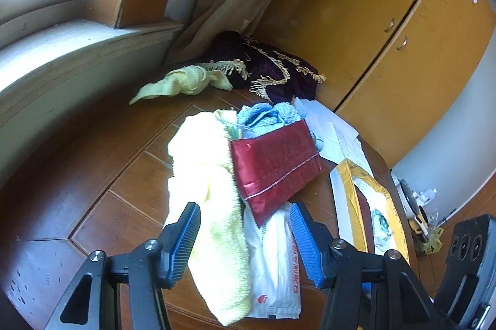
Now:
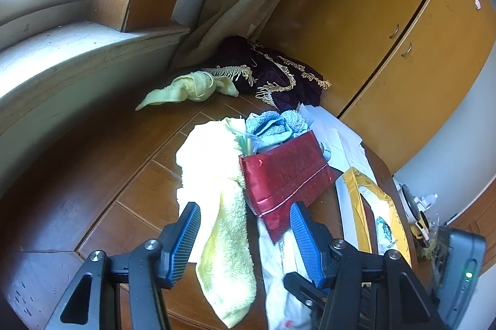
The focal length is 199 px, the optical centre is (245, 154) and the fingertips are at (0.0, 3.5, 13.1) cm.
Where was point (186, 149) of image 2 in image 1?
[177, 139]
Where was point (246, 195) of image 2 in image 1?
[235, 181]
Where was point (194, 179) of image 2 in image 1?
[185, 168]
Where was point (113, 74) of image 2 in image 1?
[107, 69]
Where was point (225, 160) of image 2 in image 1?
[214, 147]
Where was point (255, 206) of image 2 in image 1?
[241, 189]
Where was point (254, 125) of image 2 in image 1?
[246, 116]
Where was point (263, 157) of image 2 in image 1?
[252, 141]
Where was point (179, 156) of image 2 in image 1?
[171, 146]
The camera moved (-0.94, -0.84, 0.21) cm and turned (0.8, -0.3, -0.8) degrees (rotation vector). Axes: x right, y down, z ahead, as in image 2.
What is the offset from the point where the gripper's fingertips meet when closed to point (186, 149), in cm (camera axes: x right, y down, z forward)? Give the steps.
Same point in image 1: (177, 139)
Lens distortion: small
With the camera's turn undone = (177, 139) rotated by (-0.8, 0.3, 0.8) degrees = (178, 141)
Disparity in x = 178 - 186 = -8 px, too small to triangulate
Depth by eye ≈ 19.9 cm
Right of the camera ≈ -6.1 cm
Down from the camera ≈ -0.5 cm
From the fingertips = (right, down, depth) - fingertips = (-6.1, -0.5, 19.9) - (0.0, 3.5, 13.1) = (-6.1, -4.0, 6.8) cm
If I closed now, would that point be between the fingertips? no
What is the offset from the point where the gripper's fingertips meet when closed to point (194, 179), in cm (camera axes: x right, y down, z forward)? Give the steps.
Same point in image 1: (185, 168)
Lens distortion: too large to triangulate
Depth by eye ≈ 16.1 cm
Right of the camera = (x - centre x) · depth / focal length = (194 - 245) · 16.1 / 199 = -4.1 cm
Down from the camera = (y - centre y) · depth / focal length = (179 - 154) · 16.1 / 199 = 2.0 cm
From the fingertips = (right, down, depth) - fingertips = (-4.1, 2.0, 16.1) - (0.0, 3.5, 13.1) = (-4.1, -1.5, 3.0) cm
If I closed now, would that point be between the fingertips? no
